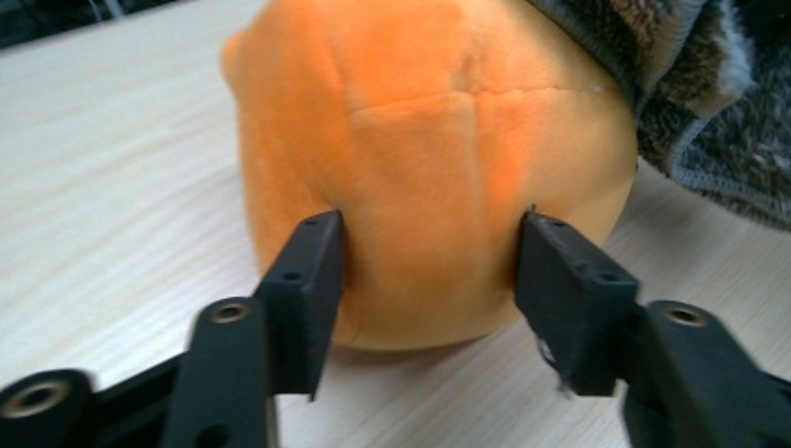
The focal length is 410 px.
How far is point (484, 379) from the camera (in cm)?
14.4
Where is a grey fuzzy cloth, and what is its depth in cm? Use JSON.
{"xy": [696, 64], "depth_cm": 12.1}
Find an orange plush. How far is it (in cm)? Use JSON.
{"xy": [435, 116], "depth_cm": 9.3}
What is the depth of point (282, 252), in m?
0.081
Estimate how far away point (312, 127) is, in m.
0.100
